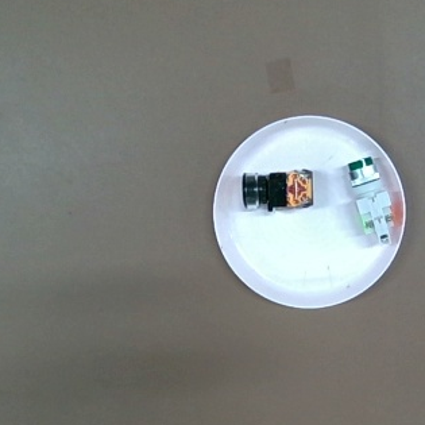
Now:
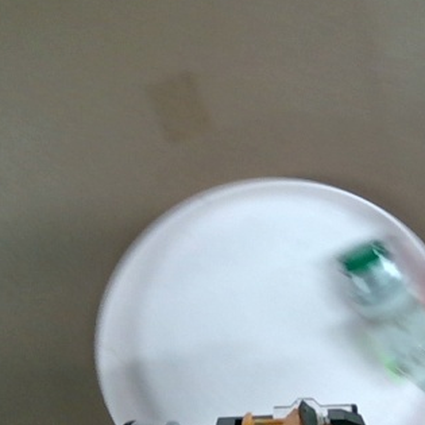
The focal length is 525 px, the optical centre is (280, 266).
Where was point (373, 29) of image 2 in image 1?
[384, 51]
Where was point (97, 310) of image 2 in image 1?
[217, 174]
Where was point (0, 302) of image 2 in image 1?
[169, 161]
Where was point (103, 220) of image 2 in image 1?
[230, 127]
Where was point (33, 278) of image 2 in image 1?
[188, 151]
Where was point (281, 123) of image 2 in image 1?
[330, 91]
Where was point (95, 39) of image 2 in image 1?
[245, 36]
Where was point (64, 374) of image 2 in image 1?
[192, 206]
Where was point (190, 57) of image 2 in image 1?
[290, 51]
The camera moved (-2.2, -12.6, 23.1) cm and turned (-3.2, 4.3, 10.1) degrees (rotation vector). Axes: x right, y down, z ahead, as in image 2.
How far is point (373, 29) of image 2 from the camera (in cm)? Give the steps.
In image 1: (384, 51)
Lens distortion: small
Corrected for the turn = (384, 51) rotated by (3.2, -4.3, -10.1) degrees = (304, 6)
Parallax in x = 304 - 373 = -69 px
Pixels from centre = 304 - 280 = 24 px
Depth = (focal length · move right - pixels from centre · move ahead) / parallax = (525 · (-2.2) - 24 · 23.1) / (-69) = (-1155 - 554.4) / (-69) = -1709.4 / (-69) = 24.8 cm
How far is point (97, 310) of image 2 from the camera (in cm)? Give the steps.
In image 1: (217, 174)
Lens distortion: small
Corrected for the turn = (217, 174) rotated by (3.2, -4.3, -10.1) degrees = (158, 159)
Parallax in y = 159 - 310 = -151 px
Pixels from centre = 159 - 266 = -107 px
Depth = (focal length · move down - pixels from centre · move ahead) / parallax = (525 · (-12.6) - (-107) · 23.1) / (-151) = (-6615 - (-2471.7)) / (-151) = -4143.3 / (-151) = 27.4 cm
